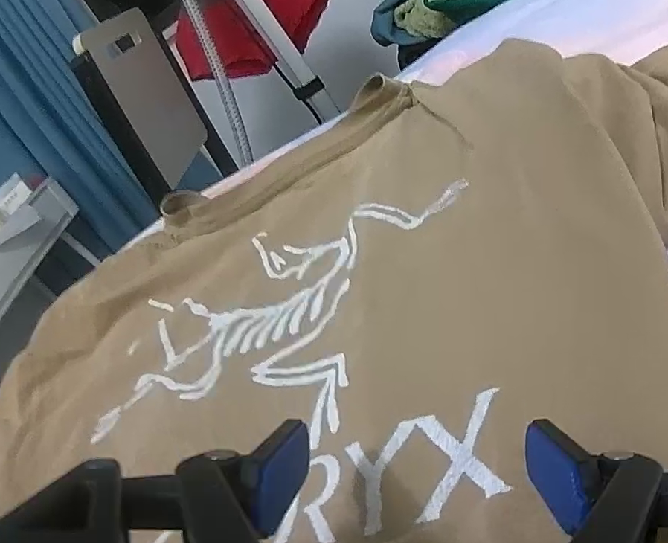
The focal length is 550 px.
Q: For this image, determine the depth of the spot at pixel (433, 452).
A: 6.9 in
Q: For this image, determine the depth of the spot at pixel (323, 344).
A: 10.2 in
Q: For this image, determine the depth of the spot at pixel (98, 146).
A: 68.3 in
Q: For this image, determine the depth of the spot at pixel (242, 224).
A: 16.3 in
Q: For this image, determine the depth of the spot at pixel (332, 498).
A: 7.4 in
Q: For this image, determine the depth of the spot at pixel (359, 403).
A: 8.5 in
